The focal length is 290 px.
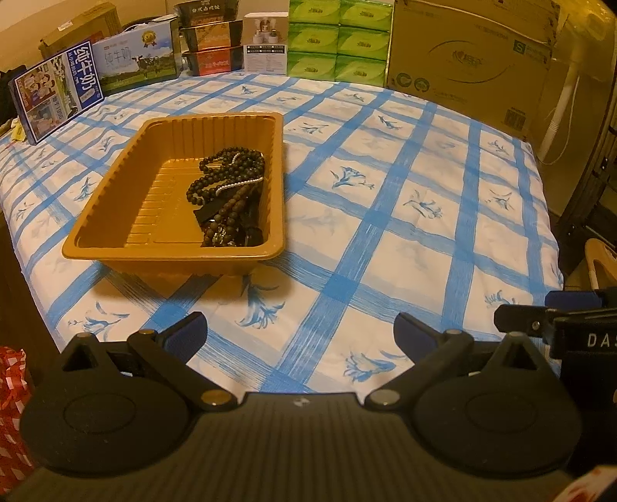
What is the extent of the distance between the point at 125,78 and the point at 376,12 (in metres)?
0.775

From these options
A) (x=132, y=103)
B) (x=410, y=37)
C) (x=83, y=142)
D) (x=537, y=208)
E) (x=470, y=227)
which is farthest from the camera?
(x=132, y=103)

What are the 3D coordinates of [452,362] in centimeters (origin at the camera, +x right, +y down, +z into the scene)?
(4.5, 3.5, 7.2)

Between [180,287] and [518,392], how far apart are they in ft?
0.894

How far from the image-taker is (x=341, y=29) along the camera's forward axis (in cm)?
58.1

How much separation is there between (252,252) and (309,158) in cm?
24.4

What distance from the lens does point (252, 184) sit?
0.304m

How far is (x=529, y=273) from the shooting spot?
28.1cm

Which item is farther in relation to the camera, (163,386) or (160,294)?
(160,294)

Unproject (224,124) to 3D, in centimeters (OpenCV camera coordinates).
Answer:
(-11.3, -17.5, 38.5)

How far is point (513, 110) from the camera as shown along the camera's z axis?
0.507m

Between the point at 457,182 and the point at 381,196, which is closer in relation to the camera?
the point at 381,196

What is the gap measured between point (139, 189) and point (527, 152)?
0.791 m

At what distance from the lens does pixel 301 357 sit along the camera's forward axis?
0.222m

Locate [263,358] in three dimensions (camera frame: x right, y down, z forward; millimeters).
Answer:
(-31, 93, 221)

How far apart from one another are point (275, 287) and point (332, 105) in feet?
1.513

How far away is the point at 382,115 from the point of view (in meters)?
0.541

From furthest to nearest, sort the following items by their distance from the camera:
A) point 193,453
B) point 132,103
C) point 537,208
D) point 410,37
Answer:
point 132,103 → point 410,37 → point 537,208 → point 193,453

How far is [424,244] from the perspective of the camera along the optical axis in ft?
1.012

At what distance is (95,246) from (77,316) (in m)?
0.077

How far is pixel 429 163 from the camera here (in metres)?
0.428

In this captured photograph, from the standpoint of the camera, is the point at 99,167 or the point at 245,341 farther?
the point at 99,167

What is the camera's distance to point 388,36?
56.9 cm
